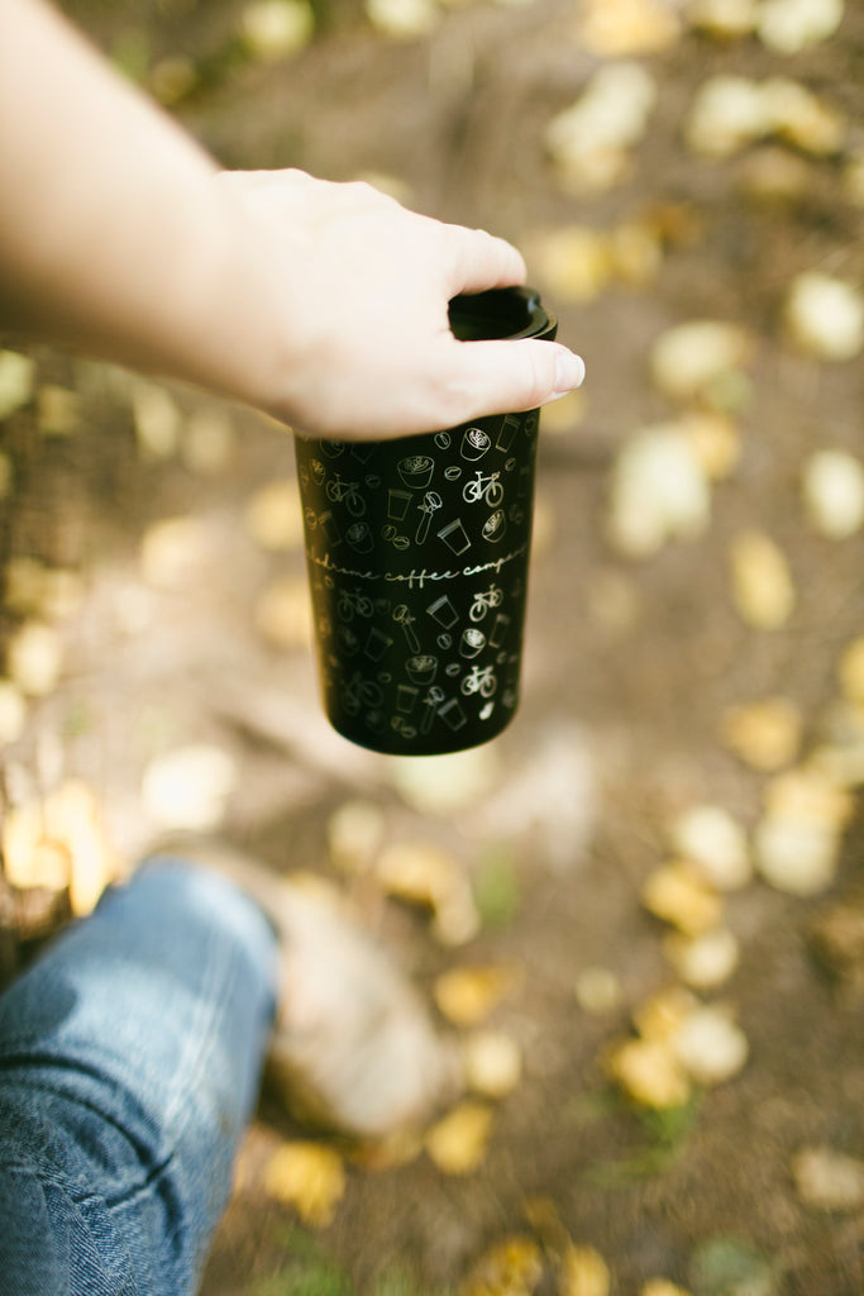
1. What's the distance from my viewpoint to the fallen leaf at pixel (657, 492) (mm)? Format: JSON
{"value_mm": 739}
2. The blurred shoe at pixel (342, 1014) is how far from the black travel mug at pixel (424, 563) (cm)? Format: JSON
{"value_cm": 36.9}
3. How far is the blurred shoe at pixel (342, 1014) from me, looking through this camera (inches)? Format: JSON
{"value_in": 24.4}
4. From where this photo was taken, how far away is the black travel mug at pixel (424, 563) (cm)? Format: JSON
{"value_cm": 33.9}
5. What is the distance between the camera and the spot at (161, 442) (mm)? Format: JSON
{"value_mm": 743}
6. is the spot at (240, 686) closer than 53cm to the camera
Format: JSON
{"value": false}
